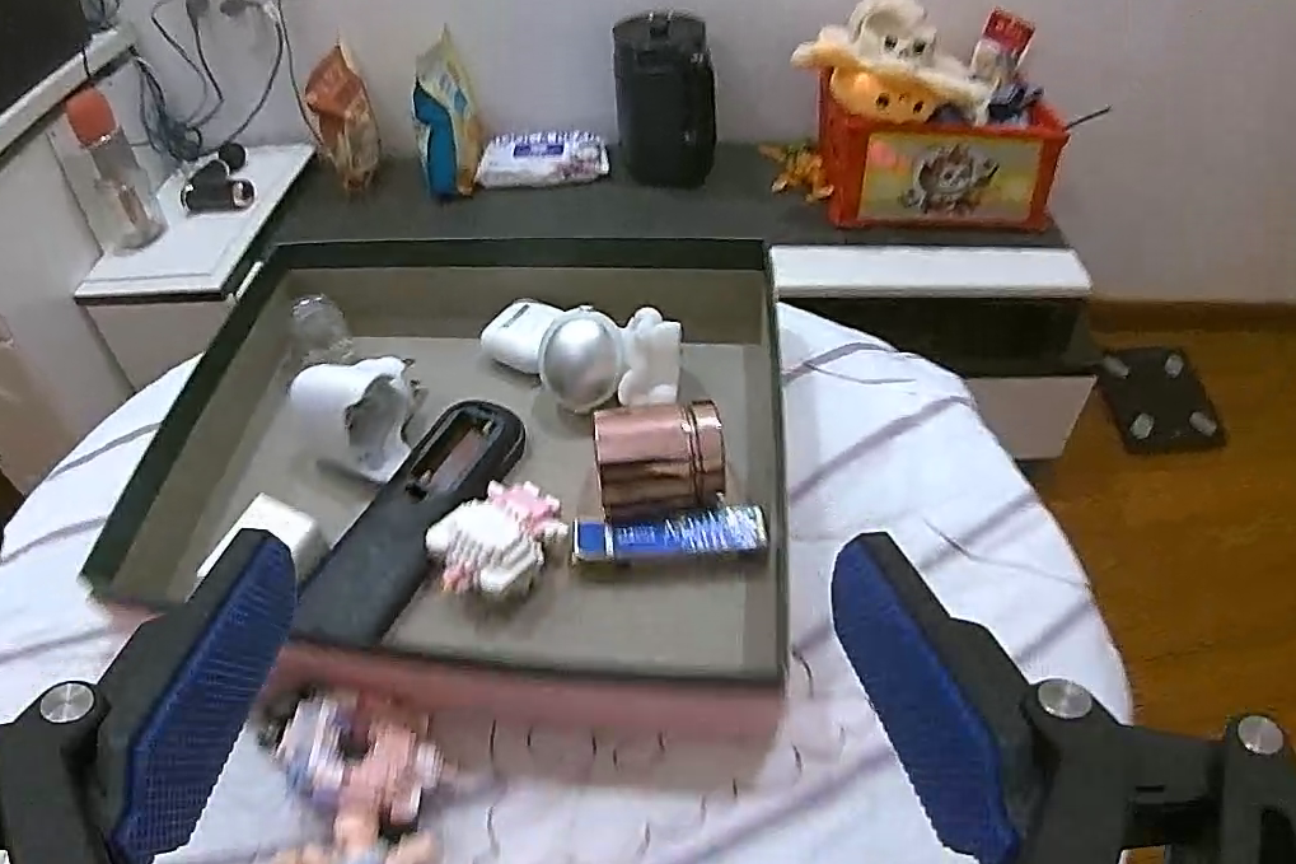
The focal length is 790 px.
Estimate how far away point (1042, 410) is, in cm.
98.4
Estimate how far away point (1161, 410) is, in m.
1.131
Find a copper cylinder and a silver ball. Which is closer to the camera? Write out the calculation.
Copper cylinder: at (654, 453), depth ≈ 31.0 cm
Silver ball: at (584, 344), depth ≈ 36.4 cm
Comparison: 31.0 < 36.4
Closer to the camera: copper cylinder
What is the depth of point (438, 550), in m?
0.309
